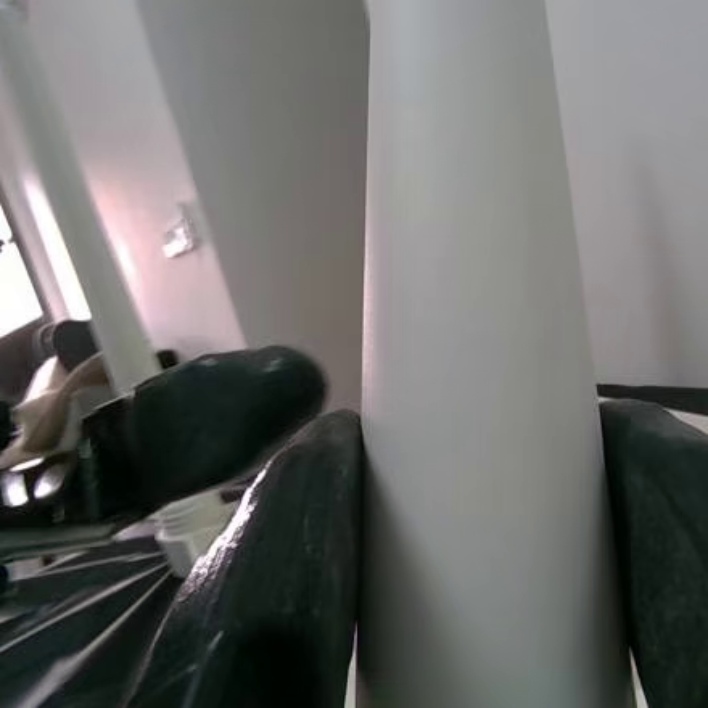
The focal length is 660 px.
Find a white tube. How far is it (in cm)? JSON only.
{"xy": [494, 663], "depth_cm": 7.0}
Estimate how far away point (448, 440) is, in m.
0.076
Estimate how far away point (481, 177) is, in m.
0.085
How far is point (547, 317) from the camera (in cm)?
8.0
